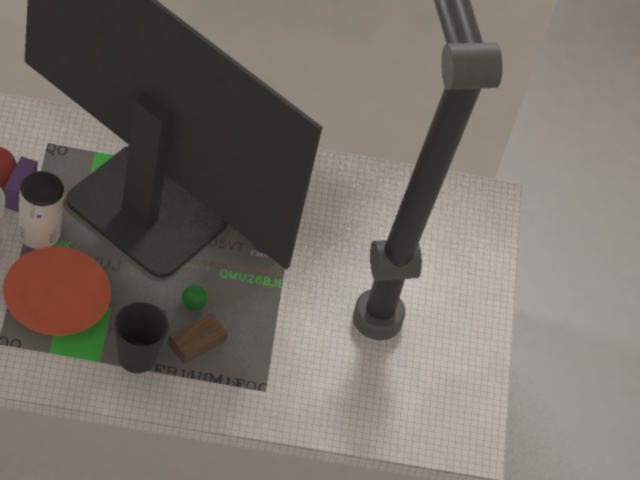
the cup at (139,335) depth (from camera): 3.27 m
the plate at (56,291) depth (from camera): 3.31 m
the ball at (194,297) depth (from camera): 3.30 m
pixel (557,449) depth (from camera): 4.16 m
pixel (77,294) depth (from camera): 3.31 m
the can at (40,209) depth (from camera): 3.27 m
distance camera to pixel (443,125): 2.88 m
